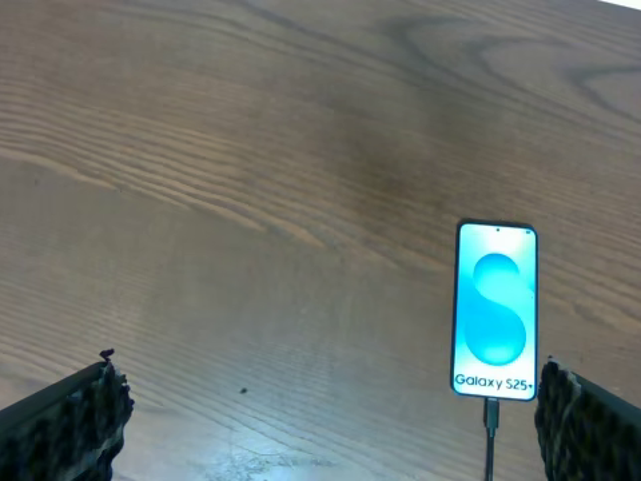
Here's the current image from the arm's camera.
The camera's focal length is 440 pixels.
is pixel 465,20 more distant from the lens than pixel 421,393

yes

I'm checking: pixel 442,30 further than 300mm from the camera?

yes

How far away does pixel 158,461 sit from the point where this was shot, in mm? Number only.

384

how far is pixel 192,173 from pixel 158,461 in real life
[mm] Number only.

269

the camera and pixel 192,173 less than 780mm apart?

yes

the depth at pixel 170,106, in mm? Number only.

459

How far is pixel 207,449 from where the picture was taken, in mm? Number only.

384

